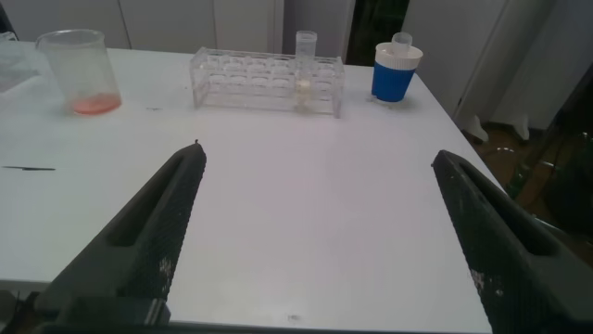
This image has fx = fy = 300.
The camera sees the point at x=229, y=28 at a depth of one hundred twenty-six centimetres.
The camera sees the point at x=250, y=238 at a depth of thirty centimetres.
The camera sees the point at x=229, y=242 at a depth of thirty centimetres.
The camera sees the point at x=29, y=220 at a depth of thirty centimetres.
